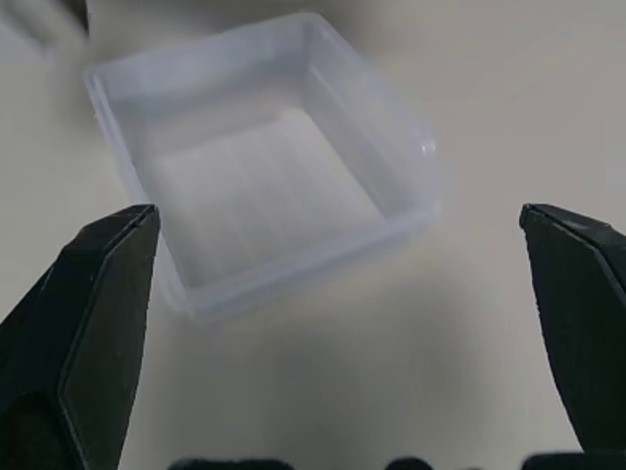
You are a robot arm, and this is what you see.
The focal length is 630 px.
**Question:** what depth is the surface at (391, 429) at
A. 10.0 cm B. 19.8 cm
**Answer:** B.

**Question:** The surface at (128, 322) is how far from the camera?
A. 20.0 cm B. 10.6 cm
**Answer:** B.

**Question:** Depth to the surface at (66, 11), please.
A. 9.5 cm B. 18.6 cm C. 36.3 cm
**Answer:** B.

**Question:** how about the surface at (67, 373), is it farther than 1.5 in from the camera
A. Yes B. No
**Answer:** A.

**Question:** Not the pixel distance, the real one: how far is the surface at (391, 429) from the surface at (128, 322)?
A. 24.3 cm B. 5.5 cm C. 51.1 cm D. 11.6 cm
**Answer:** D.

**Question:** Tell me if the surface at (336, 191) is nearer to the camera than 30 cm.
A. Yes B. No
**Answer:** A.

